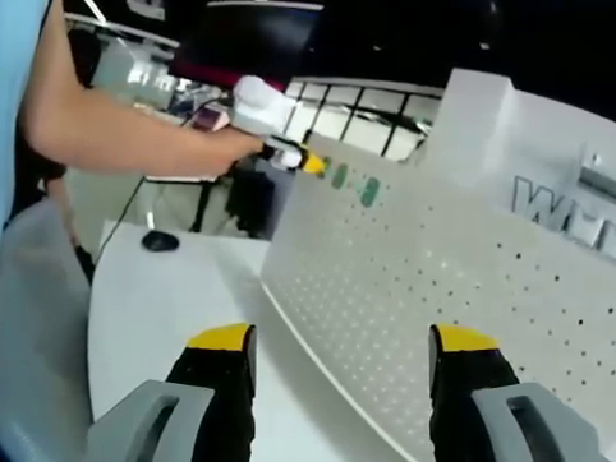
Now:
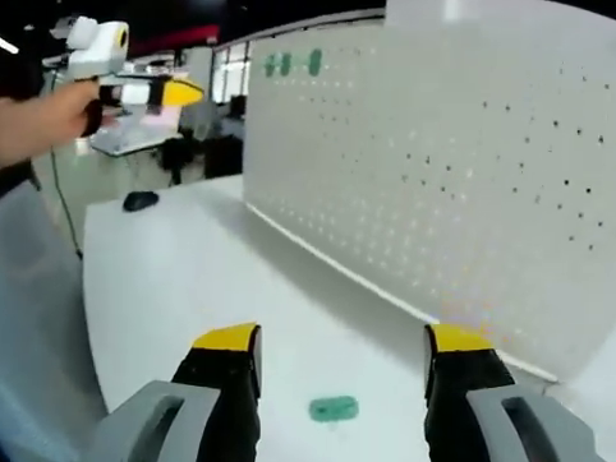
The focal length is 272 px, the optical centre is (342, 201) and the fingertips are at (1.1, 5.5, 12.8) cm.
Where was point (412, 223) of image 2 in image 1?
[409, 351]
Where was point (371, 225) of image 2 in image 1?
[371, 341]
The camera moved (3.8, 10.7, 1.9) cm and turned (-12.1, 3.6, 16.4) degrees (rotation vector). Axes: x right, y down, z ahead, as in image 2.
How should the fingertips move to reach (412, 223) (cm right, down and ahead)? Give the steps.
Match in image 1: (409, 351)
Lens distortion: too large to triangulate
Depth ≈ 32.3 cm
Right of the camera ≈ 8.5 cm
Down from the camera ≈ 2.8 cm
Offset = (right, down, depth) − fingertips = (8.5, 2.8, 32.3) − (1.1, 5.5, 12.8) = (7.4, -2.7, 19.5) cm
Between the fingers? no
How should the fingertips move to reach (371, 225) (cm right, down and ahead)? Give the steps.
Match in image 1: (371, 341)
Lens distortion: too large to triangulate
Depth ≈ 36.6 cm
Right of the camera = (x − centre x) × depth / focal length = (371 − 342) × 36.6 / 272 = 3.9 cm
Down from the camera = (y − centre y) × depth / focal length = (225 − 201) × 36.6 / 272 = 3.2 cm
Offset = (right, down, depth) − fingertips = (3.9, 3.2, 36.6) − (1.1, 5.5, 12.8) = (2.8, -2.3, 23.8) cm
Between the fingers? no
